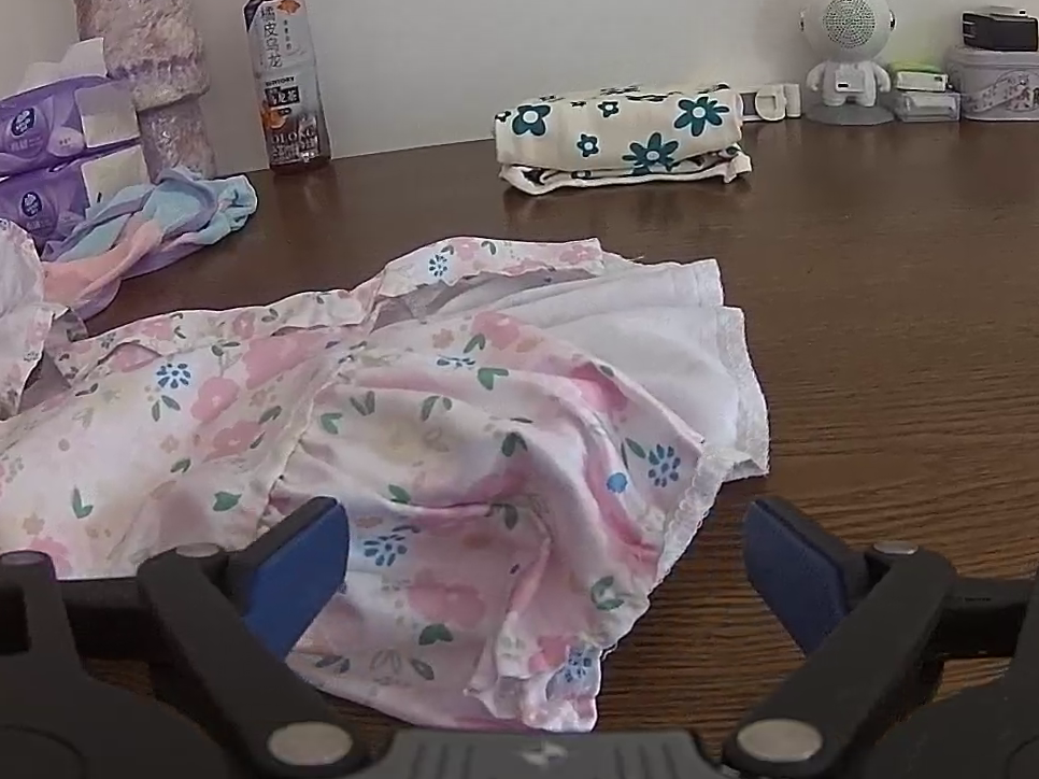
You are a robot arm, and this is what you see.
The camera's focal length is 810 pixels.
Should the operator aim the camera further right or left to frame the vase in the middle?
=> left
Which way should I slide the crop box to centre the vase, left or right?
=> left
